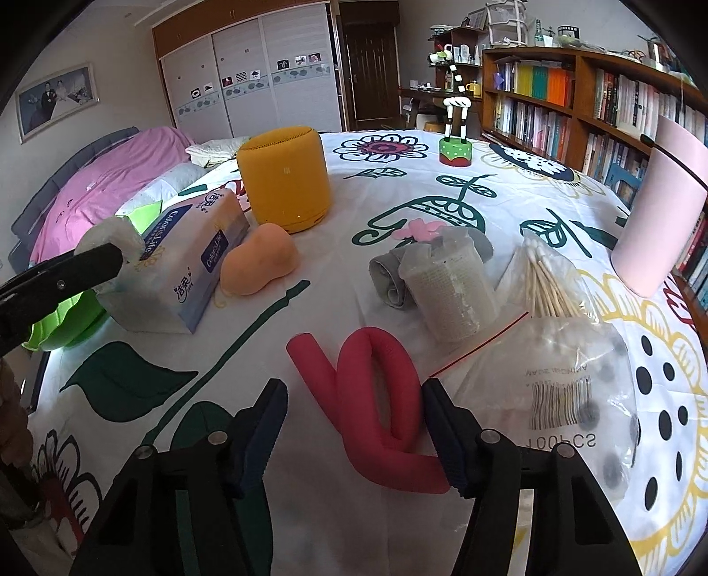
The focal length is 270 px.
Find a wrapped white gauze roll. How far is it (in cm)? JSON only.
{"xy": [450, 289], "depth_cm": 11.2}
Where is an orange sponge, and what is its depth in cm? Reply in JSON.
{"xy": [257, 266], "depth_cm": 16.2}
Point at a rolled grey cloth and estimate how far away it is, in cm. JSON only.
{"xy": [390, 275], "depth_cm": 15.1}
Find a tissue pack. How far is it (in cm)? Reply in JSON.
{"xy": [186, 266], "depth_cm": 15.2}
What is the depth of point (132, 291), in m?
0.13
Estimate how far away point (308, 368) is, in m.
0.12
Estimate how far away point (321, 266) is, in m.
0.19
